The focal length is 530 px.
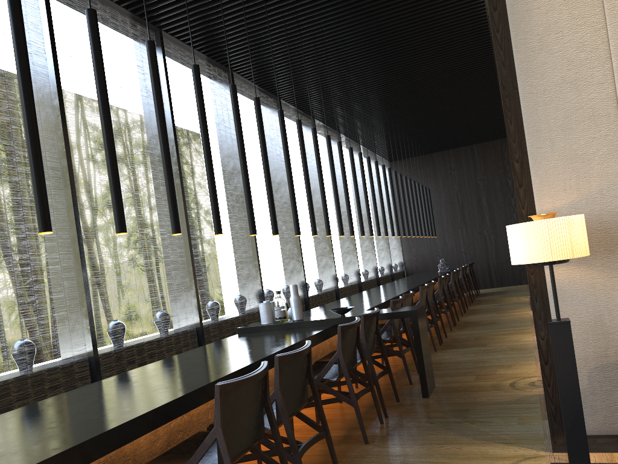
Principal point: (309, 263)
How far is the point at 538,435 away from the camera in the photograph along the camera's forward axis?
3356mm

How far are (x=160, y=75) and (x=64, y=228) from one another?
7.44ft

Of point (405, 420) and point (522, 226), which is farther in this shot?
point (405, 420)

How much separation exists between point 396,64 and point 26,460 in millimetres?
7135

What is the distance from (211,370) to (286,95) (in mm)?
5980

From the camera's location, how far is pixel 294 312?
5.12m

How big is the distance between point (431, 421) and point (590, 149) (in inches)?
84.5

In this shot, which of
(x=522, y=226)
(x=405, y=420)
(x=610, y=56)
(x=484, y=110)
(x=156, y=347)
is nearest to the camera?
(x=522, y=226)

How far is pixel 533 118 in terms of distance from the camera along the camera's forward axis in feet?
10.00

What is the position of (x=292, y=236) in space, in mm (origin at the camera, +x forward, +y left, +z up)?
(8290, 258, 421)

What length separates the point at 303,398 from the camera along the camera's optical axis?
308cm

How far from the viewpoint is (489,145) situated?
1436 centimetres

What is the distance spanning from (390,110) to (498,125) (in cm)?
400

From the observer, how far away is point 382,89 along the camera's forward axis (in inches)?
343

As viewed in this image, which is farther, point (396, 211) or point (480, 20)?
point (396, 211)

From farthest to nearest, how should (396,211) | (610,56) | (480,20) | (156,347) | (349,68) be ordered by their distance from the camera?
(396,211)
(349,68)
(480,20)
(156,347)
(610,56)

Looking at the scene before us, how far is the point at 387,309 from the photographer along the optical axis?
16.2 ft

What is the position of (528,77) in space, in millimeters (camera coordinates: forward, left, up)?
(3046, -1251, 1060)

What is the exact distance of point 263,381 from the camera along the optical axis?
8.55 ft

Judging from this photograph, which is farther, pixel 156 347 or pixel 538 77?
pixel 156 347

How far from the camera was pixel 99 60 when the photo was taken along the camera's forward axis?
117 inches

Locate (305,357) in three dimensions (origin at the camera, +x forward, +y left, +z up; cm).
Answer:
(303, 2, -53)

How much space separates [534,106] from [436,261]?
1221 cm
